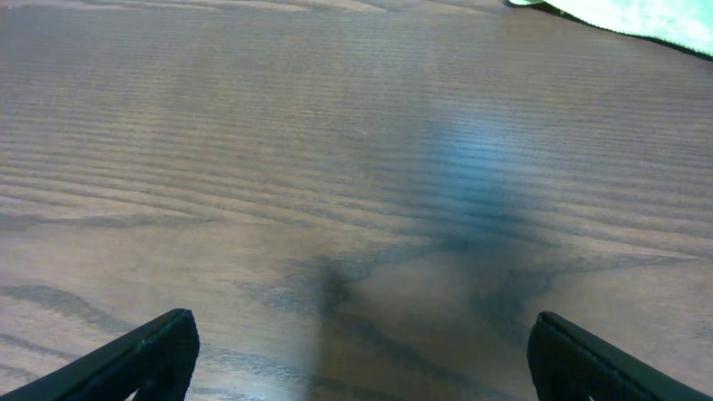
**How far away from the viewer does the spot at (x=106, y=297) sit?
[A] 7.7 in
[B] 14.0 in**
[A]

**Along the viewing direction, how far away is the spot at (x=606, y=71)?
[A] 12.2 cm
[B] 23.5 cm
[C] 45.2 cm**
[B]

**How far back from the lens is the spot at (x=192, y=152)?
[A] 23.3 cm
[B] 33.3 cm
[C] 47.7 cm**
[A]

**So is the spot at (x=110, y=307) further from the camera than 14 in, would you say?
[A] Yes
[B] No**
[B]

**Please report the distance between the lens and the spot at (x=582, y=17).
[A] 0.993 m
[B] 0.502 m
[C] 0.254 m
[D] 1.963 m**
[C]

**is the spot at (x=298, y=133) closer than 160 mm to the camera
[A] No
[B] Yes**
[A]

